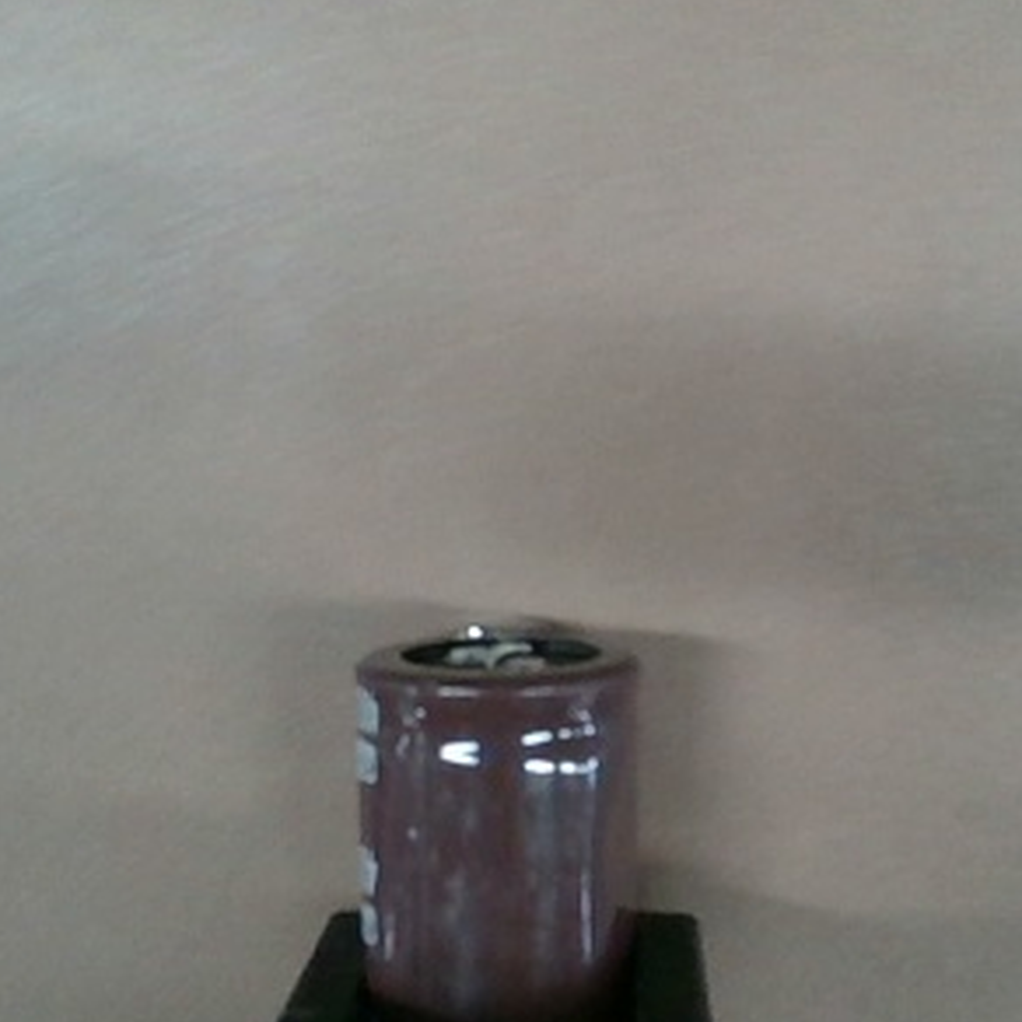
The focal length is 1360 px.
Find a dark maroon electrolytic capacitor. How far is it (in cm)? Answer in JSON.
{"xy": [491, 729], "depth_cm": 12.7}
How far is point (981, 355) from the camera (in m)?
0.154
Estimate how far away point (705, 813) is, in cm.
16.3
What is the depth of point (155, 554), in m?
0.162
